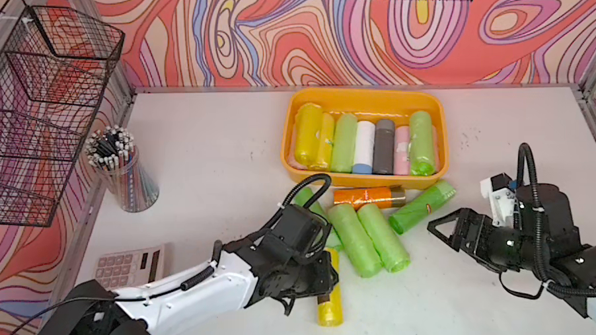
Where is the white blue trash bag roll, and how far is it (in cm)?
(364, 160), 102.9 cm
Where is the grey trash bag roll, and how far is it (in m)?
(384, 132), 1.089 m
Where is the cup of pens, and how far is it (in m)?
(113, 156), 0.871 m
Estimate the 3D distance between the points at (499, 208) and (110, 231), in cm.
75.1
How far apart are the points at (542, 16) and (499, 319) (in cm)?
67.6
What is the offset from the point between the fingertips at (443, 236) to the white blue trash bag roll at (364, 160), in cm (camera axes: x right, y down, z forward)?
-12.3, -11.9, 20.1
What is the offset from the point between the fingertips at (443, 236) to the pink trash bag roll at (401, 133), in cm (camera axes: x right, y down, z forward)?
-3.9, -17.7, 24.4
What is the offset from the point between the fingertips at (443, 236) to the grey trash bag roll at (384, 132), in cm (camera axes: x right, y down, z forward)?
-7.4, -18.0, 26.1
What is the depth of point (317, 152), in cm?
102.6
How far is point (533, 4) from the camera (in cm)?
108.6
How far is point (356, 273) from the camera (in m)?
0.901
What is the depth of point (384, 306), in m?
0.885
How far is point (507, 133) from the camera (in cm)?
114.3
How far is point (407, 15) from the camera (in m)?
1.113
